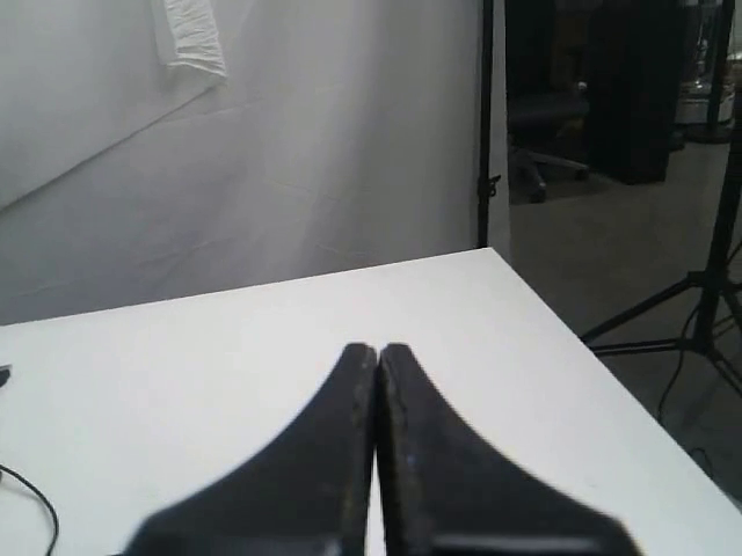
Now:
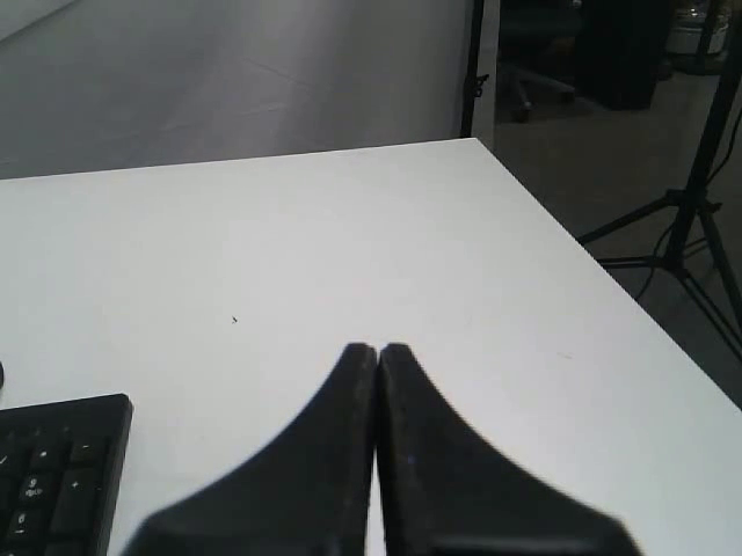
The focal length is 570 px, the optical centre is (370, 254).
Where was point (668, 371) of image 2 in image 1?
[688, 503]
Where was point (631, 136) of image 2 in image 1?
[648, 209]
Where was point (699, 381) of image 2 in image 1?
[719, 514]
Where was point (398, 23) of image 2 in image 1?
[410, 138]
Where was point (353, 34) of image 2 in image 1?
[368, 150]
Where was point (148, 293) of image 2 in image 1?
[188, 435]
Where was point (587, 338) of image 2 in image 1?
[608, 470]
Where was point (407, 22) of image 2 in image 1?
[418, 136]
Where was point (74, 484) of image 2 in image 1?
out of view
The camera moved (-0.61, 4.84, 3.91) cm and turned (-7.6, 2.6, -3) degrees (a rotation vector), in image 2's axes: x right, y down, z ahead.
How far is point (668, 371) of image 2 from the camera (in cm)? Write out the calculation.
Match in image 1: (688, 503)
Lens distortion: small
With the camera's turn undone = (688, 503) rotated by (7.6, -2.6, 3) degrees = (630, 427)
Shift in y = 427 - 371 = 56 px
Pixels from centre = 427 - 254 = 173 px
Depth = (focal length * move down - pixels from centre * move ahead) / shift = (570 * 4.84 - 173 * 3.91) / 56 = (2758.8 - 676.43) / 56 = 2082.37 / 56 = 37.2 cm
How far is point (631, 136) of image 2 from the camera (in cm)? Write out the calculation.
Match in image 1: (648, 209)
Lens distortion: small
With the camera's turn undone = (648, 209) rotated by (7.6, -2.6, 3) degrees = (625, 148)
Shift in y = 148 - 136 = 12 px
Pixels from centre = 148 - 254 = -106 px
Depth = (focal length * move down - pixels from centre * move ahead) / shift = (570 * 4.84 - (-106) * 3.91) / 12 = (2758.8 - (-414.46)) / 12 = 3173.26 / 12 = 264.4 cm
